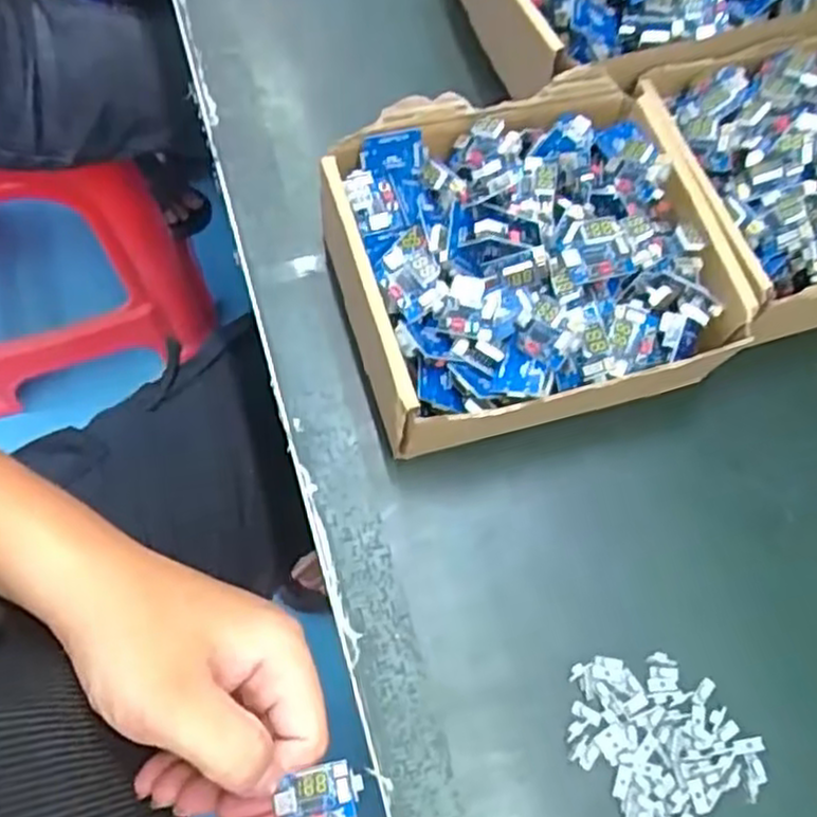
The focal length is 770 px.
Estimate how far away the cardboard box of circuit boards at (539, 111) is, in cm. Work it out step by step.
Endpoints: (342, 304), (710, 207)
Actual size ≈ 17.8 cm
Size in pixels = √((710 − 342)² + (304 − 207)²) = 381 px
Distance from the camera = focal length × actual size / size in pixels = 770 × 17.8 / 381 = 36.0 cm
